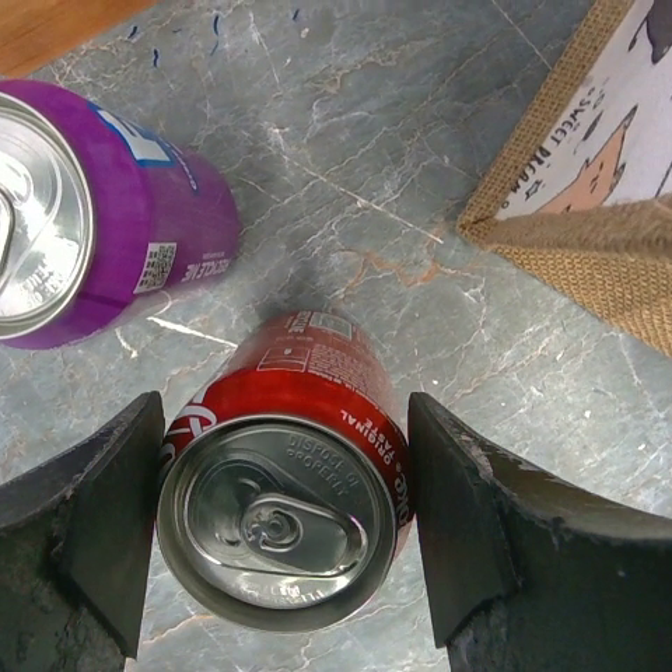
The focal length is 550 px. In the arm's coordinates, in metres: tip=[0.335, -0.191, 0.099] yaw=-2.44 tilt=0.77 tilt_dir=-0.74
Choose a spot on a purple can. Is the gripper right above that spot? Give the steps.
Purple can: at (49, 209)
Where the gripper would land: (288, 405)
Gap right in the image ≈ -0.048 m
Gap up in the image ≈ 0.051 m
Image right, in the arm's axes = (cos(yaw), sin(yaw)) = (cos(-2.44), sin(-2.44)) = (-0.764, -0.645)
Image up, in the arm's axes = (-sin(yaw), cos(yaw)) = (0.645, -0.764)
Move = gap right · image right + gap up · image up = -0.048 · (-0.764, -0.645) + 0.051 · (0.645, -0.764) = (0.070, -0.008) m
New position = tip + move = (0.335, -0.191) + (0.070, -0.008) = (0.405, -0.199) m
Length of the move = √(0.070² + (-0.008)²) = 0.070 m
Lined up (within 0.02 m)? 0.070 ≥ 0.02, so no
